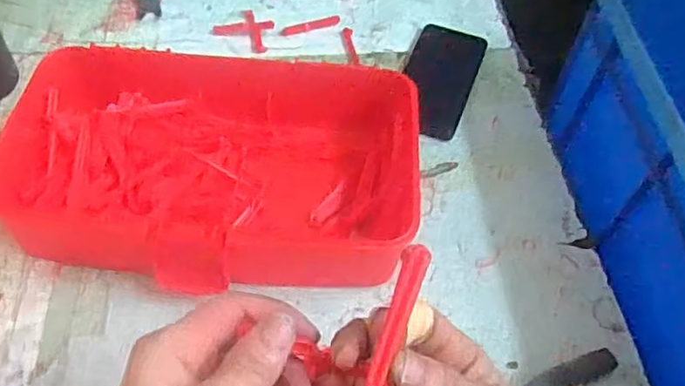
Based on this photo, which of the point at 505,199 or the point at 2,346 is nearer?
the point at 2,346

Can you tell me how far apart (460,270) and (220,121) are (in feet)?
0.895

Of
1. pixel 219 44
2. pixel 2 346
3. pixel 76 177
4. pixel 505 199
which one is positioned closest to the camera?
pixel 2 346

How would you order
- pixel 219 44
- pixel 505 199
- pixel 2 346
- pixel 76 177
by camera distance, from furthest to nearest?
pixel 219 44
pixel 505 199
pixel 76 177
pixel 2 346

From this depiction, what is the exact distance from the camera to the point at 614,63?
56.6cm

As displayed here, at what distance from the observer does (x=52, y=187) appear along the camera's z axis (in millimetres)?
529

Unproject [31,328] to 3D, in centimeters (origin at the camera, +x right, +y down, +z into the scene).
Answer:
(-25.7, 11.2, 49.5)

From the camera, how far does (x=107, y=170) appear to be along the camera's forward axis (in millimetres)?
551

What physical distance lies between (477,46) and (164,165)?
38.6 centimetres

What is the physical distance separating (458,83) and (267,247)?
0.972 feet

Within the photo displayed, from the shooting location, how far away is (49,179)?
0.532 m

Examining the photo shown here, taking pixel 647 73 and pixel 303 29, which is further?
pixel 303 29

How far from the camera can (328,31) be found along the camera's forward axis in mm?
728

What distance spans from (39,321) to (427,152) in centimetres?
38.9

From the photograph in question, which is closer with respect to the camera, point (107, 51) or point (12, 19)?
point (107, 51)

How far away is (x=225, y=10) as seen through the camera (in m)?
0.750

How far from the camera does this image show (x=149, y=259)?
47.4 centimetres

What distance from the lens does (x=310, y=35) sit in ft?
2.370

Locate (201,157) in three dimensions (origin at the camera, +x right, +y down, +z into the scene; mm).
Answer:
(-136, -34, 583)

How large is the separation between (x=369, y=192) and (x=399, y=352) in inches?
12.05

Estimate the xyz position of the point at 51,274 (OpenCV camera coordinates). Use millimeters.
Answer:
(-252, 71, 520)

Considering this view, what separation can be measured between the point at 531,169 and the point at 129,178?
0.390 meters

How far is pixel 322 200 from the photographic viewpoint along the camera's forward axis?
566mm
